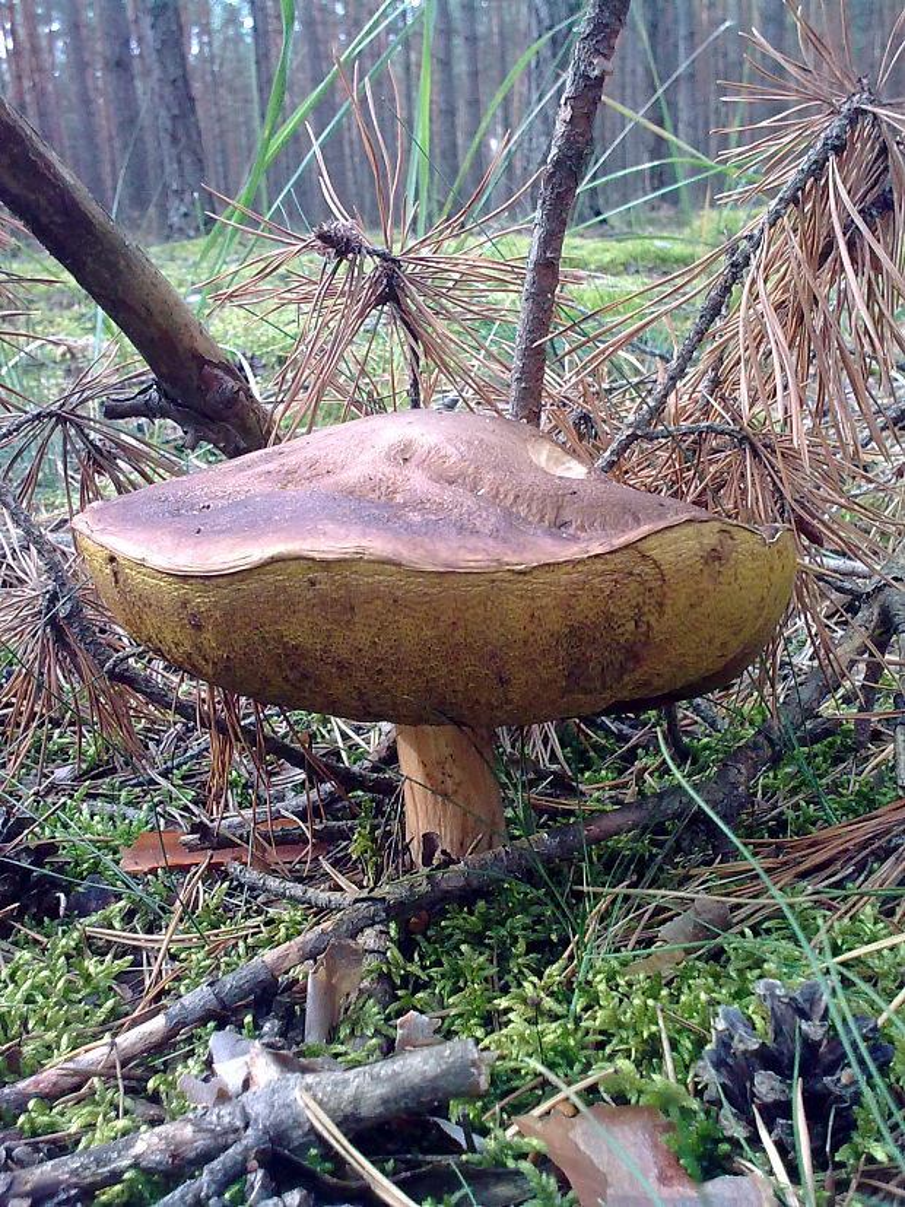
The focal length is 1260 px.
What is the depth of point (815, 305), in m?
0.29
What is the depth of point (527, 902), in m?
0.27
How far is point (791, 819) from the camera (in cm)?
29.5
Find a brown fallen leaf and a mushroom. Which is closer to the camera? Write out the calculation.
Brown fallen leaf: pixel (184, 857), depth ≈ 31.0 cm
Mushroom: pixel (435, 591), depth ≈ 20.4 cm
Comparison: 20.4 < 31.0
Closer: mushroom
